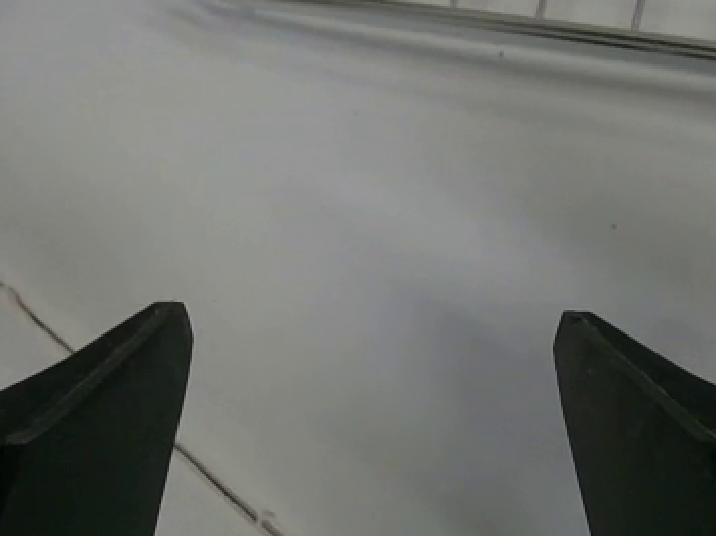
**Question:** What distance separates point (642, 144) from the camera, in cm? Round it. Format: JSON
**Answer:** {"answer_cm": 24}

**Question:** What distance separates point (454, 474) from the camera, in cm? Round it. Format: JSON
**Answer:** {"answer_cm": 28}

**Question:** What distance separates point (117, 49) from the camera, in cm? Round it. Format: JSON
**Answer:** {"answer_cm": 37}

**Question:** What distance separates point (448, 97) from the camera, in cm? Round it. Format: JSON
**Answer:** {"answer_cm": 27}

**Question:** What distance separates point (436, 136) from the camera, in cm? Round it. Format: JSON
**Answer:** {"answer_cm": 28}

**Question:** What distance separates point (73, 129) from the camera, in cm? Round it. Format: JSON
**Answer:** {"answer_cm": 39}

